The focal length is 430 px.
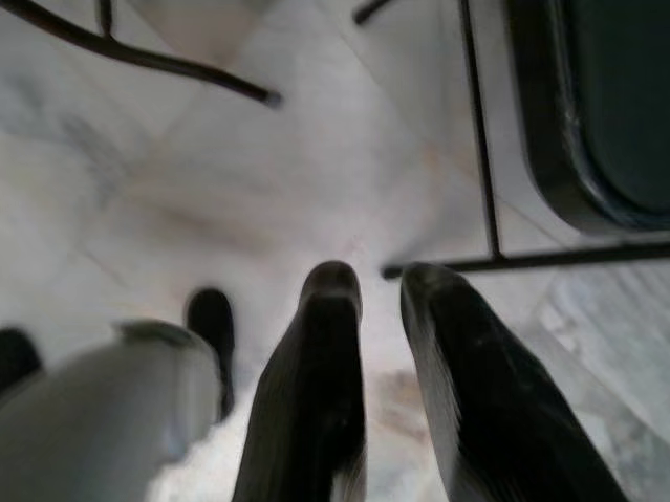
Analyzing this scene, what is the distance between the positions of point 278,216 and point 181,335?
0.35 metres

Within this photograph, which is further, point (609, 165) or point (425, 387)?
point (609, 165)

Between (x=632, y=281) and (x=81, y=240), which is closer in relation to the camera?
(x=81, y=240)

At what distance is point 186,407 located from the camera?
271 mm

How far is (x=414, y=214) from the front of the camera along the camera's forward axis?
26.23 inches

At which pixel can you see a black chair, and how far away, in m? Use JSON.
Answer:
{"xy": [598, 104], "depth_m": 0.237}

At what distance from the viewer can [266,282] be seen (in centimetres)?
63.6

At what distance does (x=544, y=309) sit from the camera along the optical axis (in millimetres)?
696

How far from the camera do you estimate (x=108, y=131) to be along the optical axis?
1.966 feet

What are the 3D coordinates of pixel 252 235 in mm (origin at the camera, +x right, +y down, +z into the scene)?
(-124, -24, 635)

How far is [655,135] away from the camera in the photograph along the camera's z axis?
242 mm

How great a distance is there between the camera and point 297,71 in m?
0.63

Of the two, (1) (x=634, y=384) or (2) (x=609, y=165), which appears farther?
(1) (x=634, y=384)

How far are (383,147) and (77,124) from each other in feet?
1.47

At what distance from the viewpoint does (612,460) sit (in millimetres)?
709

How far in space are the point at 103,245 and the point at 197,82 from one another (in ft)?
0.90

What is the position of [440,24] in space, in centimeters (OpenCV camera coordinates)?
(17.0, -36.3, 67.0)

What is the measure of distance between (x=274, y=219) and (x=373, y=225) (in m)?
0.15
